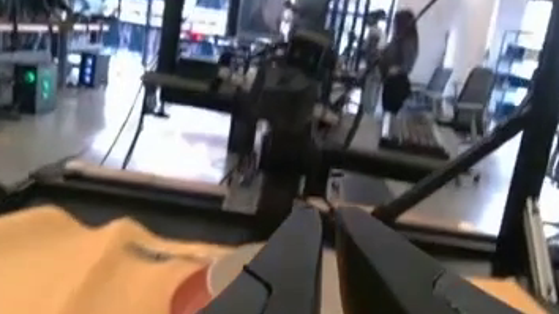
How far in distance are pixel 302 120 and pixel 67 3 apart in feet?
17.74

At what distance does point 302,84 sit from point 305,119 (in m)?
0.04

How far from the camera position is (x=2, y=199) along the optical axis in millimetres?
693

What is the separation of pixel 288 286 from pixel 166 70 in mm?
1268

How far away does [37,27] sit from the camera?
5035 millimetres

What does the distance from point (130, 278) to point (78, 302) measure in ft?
0.27

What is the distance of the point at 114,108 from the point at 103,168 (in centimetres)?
464.2

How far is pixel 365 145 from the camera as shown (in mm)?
1179

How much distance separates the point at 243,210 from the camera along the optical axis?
0.79 metres

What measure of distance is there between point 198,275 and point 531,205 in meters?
0.52

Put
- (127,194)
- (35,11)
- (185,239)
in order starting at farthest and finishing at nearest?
(35,11)
(127,194)
(185,239)

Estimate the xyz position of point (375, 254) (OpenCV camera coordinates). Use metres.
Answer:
(0.015, 0.015, 0.081)

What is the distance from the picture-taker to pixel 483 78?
5055 mm

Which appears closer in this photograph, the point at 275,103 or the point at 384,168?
the point at 275,103

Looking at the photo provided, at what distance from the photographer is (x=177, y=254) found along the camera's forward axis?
63.2 cm

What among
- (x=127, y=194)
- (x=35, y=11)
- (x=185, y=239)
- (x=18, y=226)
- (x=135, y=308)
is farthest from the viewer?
(x=35, y=11)

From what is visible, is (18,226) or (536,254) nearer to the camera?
(18,226)

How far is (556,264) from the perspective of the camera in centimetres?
80.0

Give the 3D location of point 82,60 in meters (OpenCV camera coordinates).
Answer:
(-2.152, -1.057, 5.574)

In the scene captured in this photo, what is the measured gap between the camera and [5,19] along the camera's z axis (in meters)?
4.75

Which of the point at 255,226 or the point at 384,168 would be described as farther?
the point at 384,168

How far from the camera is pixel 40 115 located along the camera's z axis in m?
4.84

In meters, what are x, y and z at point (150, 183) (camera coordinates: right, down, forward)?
(-0.217, 0.045, 0.866)
